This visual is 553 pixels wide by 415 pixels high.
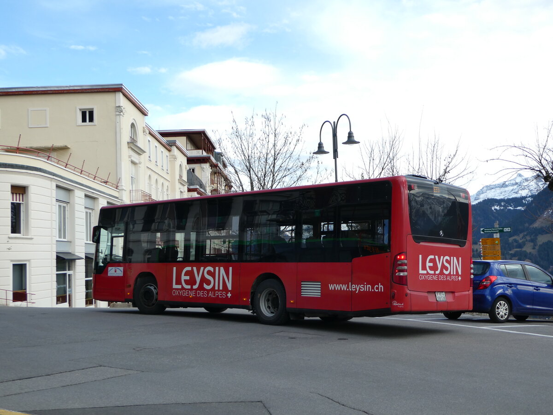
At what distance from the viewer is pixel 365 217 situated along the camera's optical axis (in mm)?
12367

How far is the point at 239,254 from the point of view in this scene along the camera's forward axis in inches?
582

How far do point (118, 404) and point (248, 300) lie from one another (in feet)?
27.4

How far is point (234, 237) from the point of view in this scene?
14.9 metres

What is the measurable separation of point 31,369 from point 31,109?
1563 inches

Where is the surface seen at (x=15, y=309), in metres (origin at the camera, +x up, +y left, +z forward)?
(-3.61, 9.21, 22.41)

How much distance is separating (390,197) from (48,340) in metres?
6.81

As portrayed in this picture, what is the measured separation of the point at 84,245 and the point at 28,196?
22.4 feet

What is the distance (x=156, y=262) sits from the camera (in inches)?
672

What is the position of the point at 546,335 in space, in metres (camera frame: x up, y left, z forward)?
(-2.48, -5.23, 12.27)

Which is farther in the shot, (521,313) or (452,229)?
(521,313)

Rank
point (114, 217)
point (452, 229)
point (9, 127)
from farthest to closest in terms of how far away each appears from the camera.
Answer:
point (9, 127), point (114, 217), point (452, 229)

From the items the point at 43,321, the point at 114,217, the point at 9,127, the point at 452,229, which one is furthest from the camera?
the point at 9,127

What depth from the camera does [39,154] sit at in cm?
4231

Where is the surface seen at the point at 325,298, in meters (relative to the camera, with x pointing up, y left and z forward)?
(-1.86, -1.00, 12.93)

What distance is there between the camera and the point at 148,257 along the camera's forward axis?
17.3 meters

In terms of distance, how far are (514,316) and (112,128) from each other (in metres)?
33.4

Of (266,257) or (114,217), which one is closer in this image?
(266,257)

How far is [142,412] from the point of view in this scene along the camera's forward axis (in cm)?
587

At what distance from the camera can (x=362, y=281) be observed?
12266 millimetres

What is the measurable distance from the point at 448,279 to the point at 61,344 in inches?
292

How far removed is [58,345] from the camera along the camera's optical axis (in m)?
10.7

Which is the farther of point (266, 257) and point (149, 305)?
point (149, 305)
